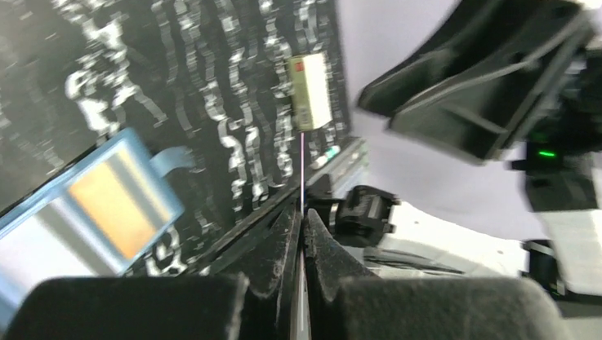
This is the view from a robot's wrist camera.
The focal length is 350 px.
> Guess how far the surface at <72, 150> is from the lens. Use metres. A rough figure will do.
~0.28 m
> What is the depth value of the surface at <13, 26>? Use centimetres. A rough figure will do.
~24 cm
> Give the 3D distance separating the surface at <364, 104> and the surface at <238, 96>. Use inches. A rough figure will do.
~11 in
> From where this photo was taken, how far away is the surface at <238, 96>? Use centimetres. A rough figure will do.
~44 cm
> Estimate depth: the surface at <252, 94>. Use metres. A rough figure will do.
~0.47 m
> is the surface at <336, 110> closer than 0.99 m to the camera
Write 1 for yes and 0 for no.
1
